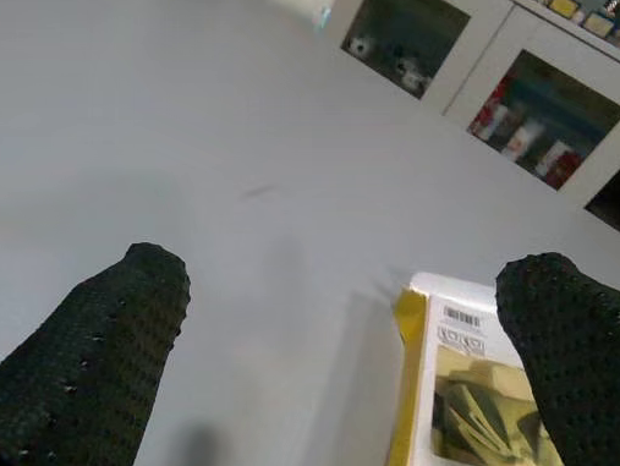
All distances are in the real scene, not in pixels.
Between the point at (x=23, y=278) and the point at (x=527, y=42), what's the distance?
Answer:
100.8 centimetres
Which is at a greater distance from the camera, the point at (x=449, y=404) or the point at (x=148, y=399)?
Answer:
The point at (x=449, y=404)
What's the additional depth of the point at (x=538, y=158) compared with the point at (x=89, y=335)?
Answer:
100.0 centimetres
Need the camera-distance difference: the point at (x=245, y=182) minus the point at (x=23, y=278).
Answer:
11.3 centimetres
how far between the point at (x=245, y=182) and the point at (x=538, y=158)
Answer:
95.1 centimetres
